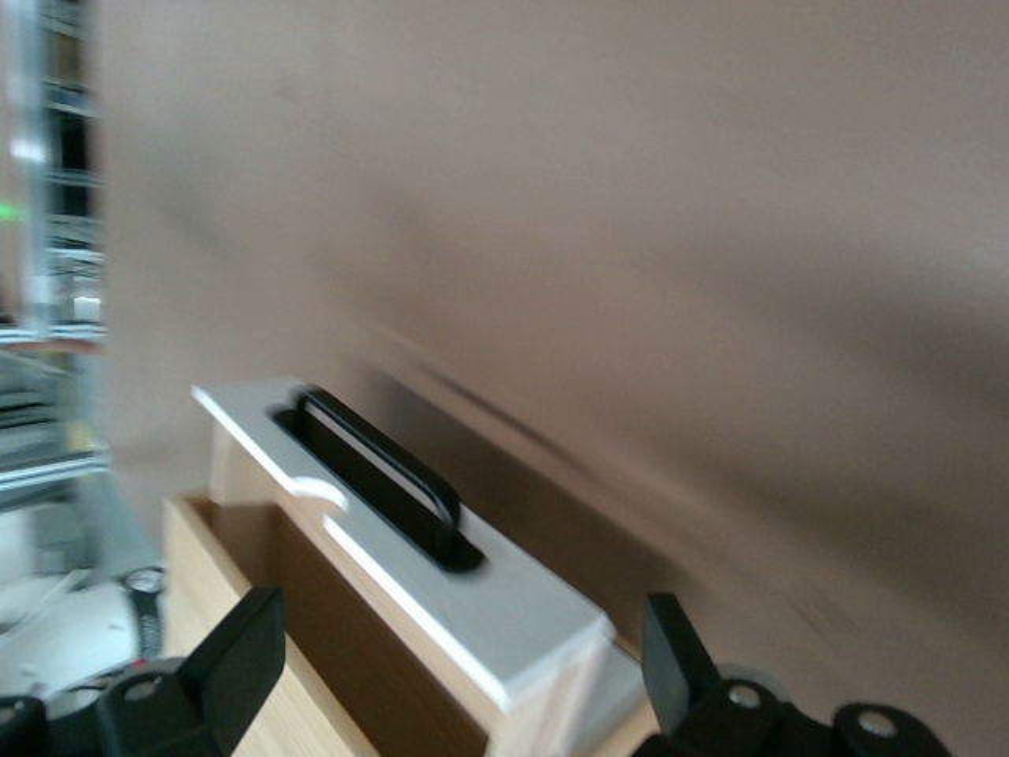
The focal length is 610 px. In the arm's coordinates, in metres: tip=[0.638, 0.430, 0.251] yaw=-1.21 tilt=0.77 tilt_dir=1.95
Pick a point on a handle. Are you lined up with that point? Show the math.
Handle: at (435, 535)
Going straight down, the gripper lands at: (794, 439)
Offset right in the picture ≈ -0.137 m
Offset up in the picture ≈ -0.047 m
Picture right, in the arm's axes = (cos(yaw), sin(yaw)) = (cos(-1.21), sin(-1.21)) = (0.353, -0.936)
Picture up, in the arm's axes = (-sin(yaw), cos(yaw)) = (0.936, 0.353)
Move = offset right × picture right + offset up × picture up = -0.137 × (0.353, -0.936) + (-0.047) × (0.936, 0.353) = (-0.092, 0.112) m
New position = tip + move = (0.638, 0.430) + (-0.092, 0.112) = (0.546, 0.542) m
Length of the move = √((-0.092)² + 0.112²) = 0.145 m
Lined up (within 0.02 m)? 0.145 ≥ 0.02, so no
